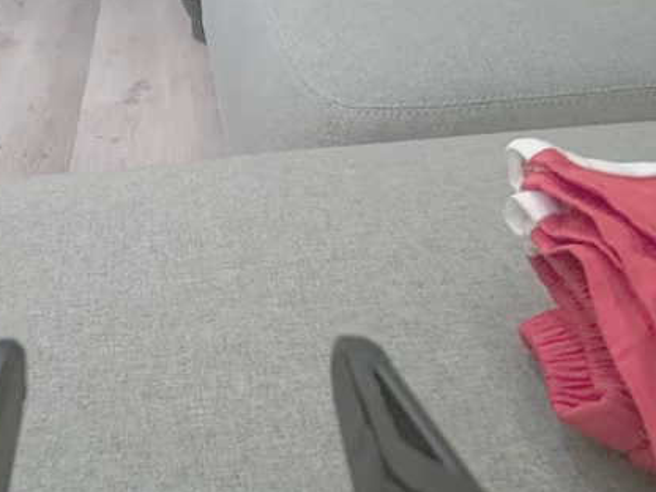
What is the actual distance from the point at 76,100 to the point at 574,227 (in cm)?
144.0

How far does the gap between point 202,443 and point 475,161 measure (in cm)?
25.4

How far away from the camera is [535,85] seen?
2.105 feet

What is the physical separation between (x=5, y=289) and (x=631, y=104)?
510 millimetres

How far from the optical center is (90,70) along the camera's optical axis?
168.3 cm

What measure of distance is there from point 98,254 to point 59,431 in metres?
0.117

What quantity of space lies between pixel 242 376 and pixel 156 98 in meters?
1.355

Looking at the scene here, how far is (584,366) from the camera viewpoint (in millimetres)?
251

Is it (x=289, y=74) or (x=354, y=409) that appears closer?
(x=354, y=409)

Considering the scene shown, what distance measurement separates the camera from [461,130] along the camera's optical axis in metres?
0.631

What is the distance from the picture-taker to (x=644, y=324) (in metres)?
0.231

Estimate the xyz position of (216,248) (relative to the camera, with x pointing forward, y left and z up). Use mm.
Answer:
(350, 51, -1)

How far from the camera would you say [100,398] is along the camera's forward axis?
0.260 metres

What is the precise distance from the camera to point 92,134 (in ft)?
4.572

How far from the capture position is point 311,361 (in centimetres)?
27.9

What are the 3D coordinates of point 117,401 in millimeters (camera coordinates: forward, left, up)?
(259, 73, -54)

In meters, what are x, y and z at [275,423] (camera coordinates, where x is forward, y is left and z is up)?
(0.252, 0.017, -0.059)

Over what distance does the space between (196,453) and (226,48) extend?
2.965 ft

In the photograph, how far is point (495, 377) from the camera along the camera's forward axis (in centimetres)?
27.4
